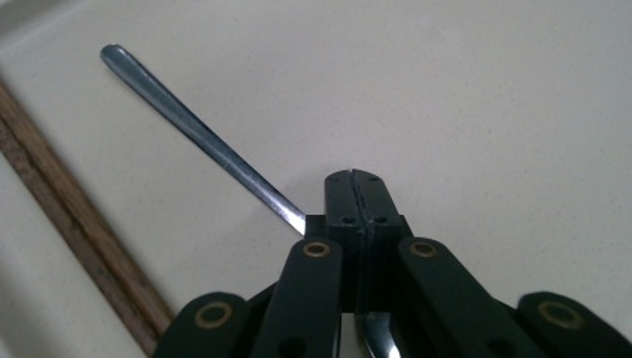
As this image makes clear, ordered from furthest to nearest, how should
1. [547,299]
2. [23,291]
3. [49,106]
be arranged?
[49,106] > [23,291] > [547,299]

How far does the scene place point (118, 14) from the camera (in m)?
0.145

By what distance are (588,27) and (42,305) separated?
0.243 metres

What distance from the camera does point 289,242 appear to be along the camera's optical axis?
4.40 inches

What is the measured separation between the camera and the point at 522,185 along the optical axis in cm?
12.0

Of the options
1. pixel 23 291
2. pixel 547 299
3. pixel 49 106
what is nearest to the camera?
pixel 547 299

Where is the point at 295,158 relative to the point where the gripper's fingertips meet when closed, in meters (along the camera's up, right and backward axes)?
(0.015, -0.017, -0.008)

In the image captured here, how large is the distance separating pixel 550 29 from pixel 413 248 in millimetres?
142

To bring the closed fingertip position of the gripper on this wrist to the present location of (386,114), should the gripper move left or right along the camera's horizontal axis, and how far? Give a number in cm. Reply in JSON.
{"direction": "right", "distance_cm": 1.8}

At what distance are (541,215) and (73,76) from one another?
0.629 feet

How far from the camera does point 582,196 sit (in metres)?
0.119

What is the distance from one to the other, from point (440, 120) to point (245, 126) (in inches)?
3.05

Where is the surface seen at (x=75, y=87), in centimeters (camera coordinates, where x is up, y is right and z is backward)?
(3.8, -9.9, -13.2)

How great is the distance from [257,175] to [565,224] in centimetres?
11.3

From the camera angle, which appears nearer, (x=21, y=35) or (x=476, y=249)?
(x=476, y=249)

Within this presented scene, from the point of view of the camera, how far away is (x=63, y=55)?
13.7cm

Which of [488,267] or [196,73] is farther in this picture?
[196,73]

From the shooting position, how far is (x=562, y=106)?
0.434 ft

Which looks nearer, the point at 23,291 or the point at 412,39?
the point at 23,291

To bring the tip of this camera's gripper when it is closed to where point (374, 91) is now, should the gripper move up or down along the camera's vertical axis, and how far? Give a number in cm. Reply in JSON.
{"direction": "up", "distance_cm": 4.3}

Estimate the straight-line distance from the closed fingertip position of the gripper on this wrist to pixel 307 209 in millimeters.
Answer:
13

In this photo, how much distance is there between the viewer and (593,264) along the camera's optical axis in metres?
0.111

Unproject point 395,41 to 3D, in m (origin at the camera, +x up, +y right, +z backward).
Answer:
(0.061, 0.035, -0.143)

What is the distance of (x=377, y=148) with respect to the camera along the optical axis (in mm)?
124

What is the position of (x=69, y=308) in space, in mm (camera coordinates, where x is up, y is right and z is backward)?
(-42, -80, -104)

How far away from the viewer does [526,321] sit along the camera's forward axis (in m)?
0.054

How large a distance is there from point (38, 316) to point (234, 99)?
98mm
